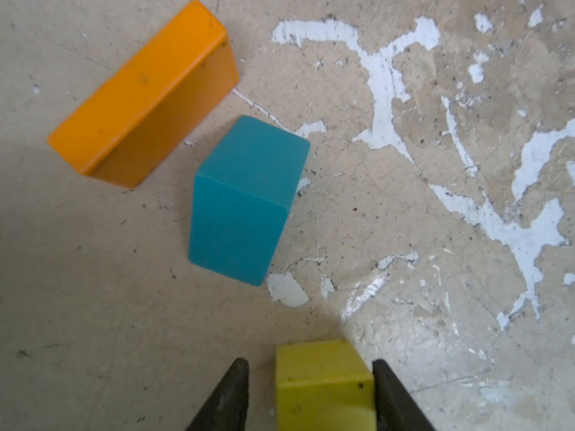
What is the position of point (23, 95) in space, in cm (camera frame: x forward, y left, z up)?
(11.1, 9.7, 4.2)

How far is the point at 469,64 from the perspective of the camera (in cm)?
11.6

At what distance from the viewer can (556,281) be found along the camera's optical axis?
0.11 metres

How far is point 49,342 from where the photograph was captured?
10.6 cm

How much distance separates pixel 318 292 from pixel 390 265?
0.103 feet

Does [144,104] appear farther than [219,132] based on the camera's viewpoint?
No

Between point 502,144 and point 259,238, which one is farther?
point 502,144

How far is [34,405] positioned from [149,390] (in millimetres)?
39

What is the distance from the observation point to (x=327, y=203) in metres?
0.11

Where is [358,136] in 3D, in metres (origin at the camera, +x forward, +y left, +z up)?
(0.112, -0.030, 0.030)

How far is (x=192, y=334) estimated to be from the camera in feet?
0.35

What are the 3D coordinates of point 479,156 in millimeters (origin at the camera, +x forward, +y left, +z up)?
(113, -84, 24)

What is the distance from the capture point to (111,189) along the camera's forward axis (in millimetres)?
109

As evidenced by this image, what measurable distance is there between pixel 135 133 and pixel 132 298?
58mm

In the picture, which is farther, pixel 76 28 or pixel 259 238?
pixel 76 28

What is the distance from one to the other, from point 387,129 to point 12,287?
0.501 ft

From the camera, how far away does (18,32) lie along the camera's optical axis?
11.2cm

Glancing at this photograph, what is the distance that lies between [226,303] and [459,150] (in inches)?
4.48

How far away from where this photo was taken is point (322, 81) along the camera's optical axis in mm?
113

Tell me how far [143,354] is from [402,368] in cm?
10.1

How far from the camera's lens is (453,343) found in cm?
10.9
